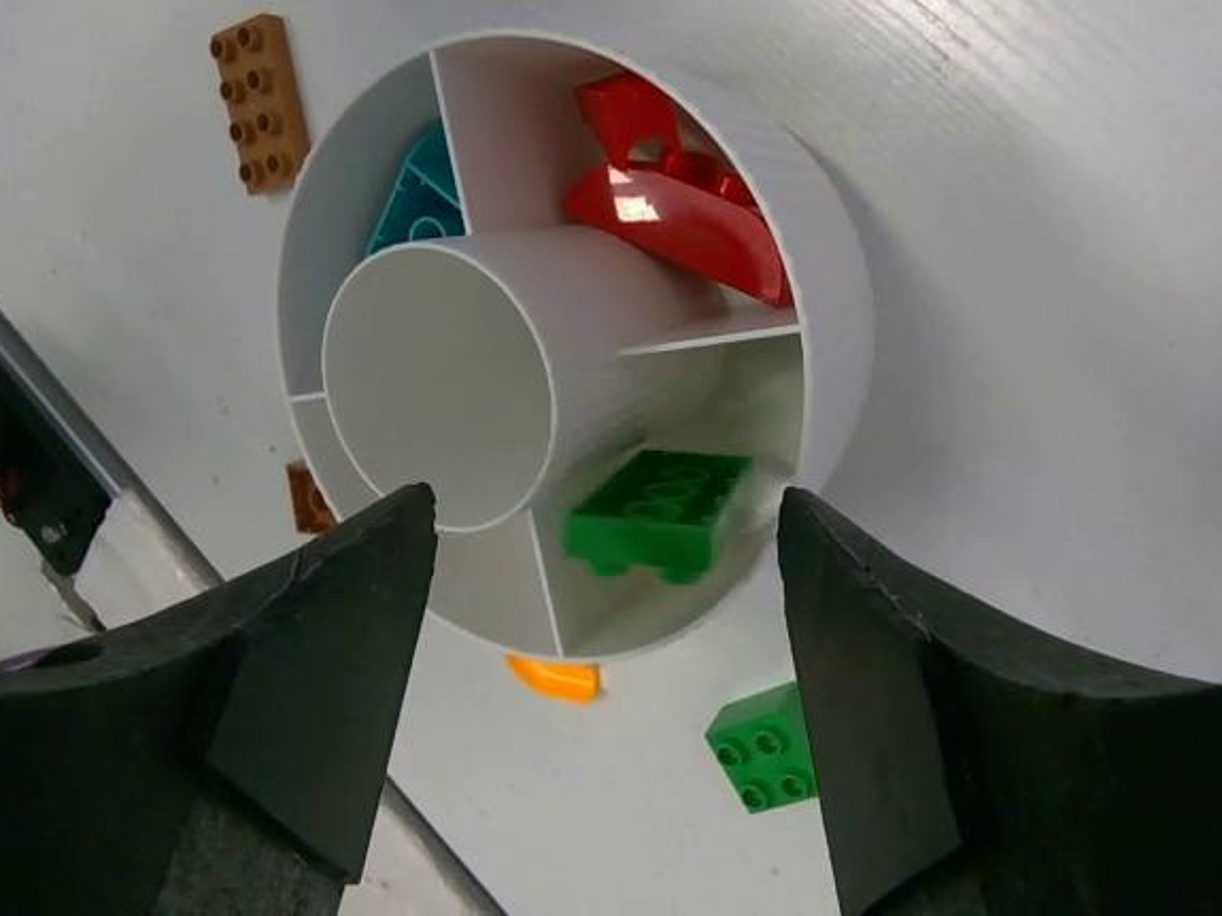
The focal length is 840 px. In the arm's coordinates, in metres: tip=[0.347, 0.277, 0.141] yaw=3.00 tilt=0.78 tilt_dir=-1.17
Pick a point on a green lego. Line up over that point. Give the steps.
Green lego: at (659, 515)
Going straight down, the gripper lands at: (785, 394)
Error right in the picture ≈ -0.005 m
Error up in the picture ≈ -0.014 m
Picture right, in the arm's axes = (cos(yaw), sin(yaw)) = (cos(3.00), sin(3.00)) = (-0.990, 0.141)
Picture up, in the arm's axes = (-sin(yaw), cos(yaw)) = (-0.141, -0.990)
Move = error right × picture right + error up × picture up = -0.005 × (-0.990, 0.141) + (-0.014) × (-0.141, -0.990) = (0.007, 0.013) m
Goal = tip + move = (0.347, 0.277) + (0.007, 0.013) = (0.354, 0.290) m
Length of the move = √(0.007² + 0.013²) = 0.015 m
Lined up to begin with (within 0.02 m)? 0.015 < 0.02, so yes
